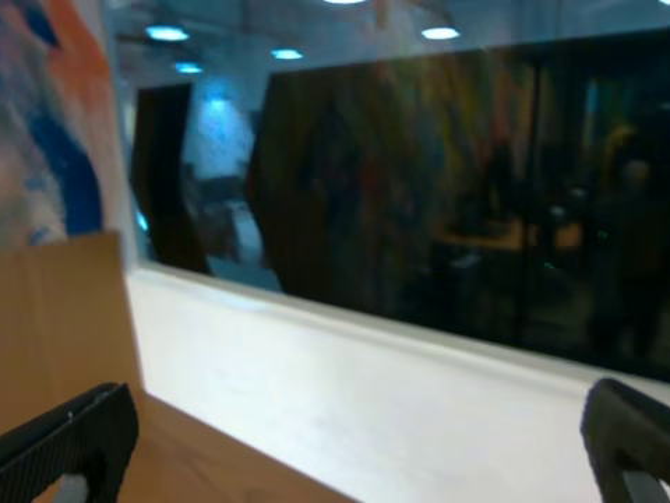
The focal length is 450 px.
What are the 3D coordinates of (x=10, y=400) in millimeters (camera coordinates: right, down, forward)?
(-724, 332, 1030)

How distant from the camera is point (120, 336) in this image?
1.211 m

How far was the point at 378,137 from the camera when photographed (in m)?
0.768

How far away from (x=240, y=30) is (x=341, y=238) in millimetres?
444

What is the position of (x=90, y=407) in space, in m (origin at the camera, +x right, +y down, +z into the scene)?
(-0.042, 0.027, 0.079)

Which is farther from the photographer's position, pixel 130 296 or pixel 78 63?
pixel 130 296

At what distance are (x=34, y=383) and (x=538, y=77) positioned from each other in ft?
3.958

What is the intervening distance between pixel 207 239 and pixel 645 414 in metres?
1.051

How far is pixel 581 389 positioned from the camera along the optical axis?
23.46 inches

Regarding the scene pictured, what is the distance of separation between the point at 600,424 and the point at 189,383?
3.889 feet

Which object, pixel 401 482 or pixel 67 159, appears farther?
pixel 67 159

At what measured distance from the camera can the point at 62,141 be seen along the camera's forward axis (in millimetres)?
1047

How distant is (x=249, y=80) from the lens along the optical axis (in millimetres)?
885

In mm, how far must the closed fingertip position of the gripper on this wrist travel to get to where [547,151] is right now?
647

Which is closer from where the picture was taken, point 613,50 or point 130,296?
point 613,50

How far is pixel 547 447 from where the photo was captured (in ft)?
2.094

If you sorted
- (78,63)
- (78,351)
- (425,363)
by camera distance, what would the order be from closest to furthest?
1. (425,363)
2. (78,63)
3. (78,351)

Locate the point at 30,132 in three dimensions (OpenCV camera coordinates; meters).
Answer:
(-0.660, -0.259, 0.995)

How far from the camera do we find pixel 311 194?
2.850 feet

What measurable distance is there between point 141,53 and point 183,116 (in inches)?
7.48

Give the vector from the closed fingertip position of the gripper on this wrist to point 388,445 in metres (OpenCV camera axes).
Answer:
(0.095, 0.314, 0.718)

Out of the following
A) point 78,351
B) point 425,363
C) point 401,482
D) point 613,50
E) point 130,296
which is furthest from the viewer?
point 130,296

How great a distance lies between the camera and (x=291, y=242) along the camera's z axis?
0.926 meters

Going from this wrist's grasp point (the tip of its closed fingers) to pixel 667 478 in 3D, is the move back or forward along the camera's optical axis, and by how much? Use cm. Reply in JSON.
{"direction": "back", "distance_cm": 2.2}

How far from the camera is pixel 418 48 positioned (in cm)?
69.7

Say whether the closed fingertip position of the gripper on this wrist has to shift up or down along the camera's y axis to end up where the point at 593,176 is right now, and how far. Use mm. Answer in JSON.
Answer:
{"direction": "up", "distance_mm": 139}

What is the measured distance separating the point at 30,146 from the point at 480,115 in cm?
94.1
